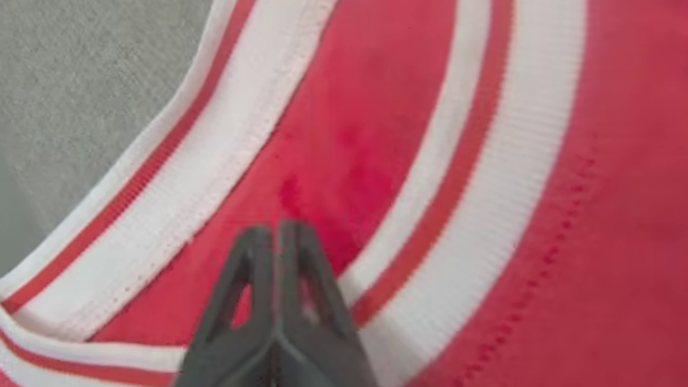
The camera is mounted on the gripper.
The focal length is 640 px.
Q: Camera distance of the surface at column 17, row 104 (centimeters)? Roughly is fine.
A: About 19 cm.
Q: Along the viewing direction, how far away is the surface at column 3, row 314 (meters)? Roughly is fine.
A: About 0.15 m.
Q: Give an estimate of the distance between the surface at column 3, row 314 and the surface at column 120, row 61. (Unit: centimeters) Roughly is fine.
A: Best guess: 7 cm.
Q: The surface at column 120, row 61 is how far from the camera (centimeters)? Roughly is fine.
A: Maybe 17 cm.
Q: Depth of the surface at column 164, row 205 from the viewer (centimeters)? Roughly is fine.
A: The depth is 14 cm.
